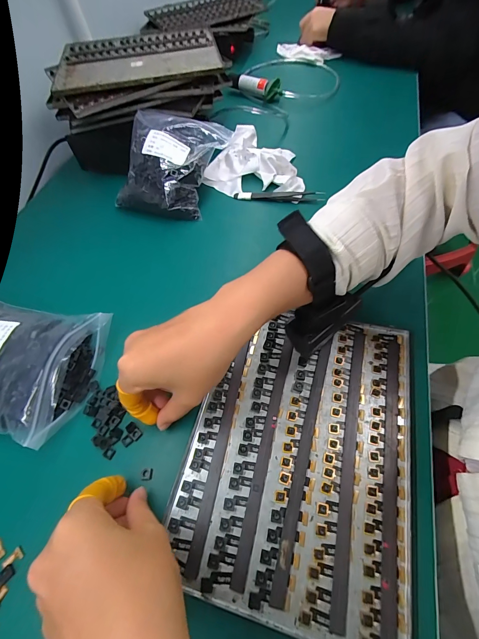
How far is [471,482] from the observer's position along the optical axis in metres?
0.188

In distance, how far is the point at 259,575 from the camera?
21.8cm

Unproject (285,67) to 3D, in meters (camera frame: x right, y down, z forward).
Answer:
(0.103, -0.568, 0.680)

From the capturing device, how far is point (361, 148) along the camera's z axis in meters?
0.710

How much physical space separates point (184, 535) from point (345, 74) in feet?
2.623

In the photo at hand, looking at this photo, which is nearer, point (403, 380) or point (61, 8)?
point (403, 380)

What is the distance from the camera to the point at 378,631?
19.8 cm

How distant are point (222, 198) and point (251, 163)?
0.235 feet

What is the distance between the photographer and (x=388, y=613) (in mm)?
202

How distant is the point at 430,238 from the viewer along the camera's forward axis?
0.812 ft

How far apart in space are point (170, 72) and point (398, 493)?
1.926ft

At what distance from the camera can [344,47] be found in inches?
25.45

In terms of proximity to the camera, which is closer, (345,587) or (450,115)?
(345,587)

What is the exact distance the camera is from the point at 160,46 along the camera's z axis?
1.612 ft

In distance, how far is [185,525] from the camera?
0.784ft

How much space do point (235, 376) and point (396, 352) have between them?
160 mm

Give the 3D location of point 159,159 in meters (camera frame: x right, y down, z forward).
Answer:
(-0.107, -0.214, 0.404)

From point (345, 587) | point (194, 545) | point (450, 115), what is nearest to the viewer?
point (345, 587)

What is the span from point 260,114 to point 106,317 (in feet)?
1.382

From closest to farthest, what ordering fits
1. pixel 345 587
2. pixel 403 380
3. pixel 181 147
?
1. pixel 345 587
2. pixel 403 380
3. pixel 181 147

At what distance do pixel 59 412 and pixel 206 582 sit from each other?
0.194 metres

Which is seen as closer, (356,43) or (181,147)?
(181,147)

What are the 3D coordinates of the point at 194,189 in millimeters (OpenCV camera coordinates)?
(-63, -182, 422)
